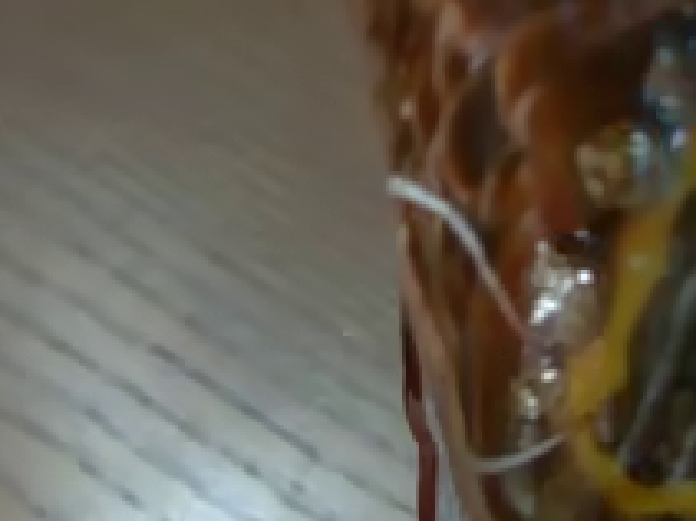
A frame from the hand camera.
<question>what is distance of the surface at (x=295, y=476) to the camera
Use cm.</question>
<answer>17.2 cm from the camera.</answer>
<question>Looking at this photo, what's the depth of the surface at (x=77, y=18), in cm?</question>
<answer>I'd estimate 16.3 cm.</answer>
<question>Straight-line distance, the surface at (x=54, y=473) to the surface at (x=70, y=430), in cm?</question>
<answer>Approximately 0.7 cm.</answer>
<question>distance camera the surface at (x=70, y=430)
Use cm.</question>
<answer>Its depth is about 17.5 cm.</answer>
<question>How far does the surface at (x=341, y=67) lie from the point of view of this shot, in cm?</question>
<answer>15.8 cm.</answer>
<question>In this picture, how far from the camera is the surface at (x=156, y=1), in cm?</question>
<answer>About 16.1 cm from the camera.</answer>
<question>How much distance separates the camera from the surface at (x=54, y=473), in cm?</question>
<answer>Depth: 17.7 cm.</answer>
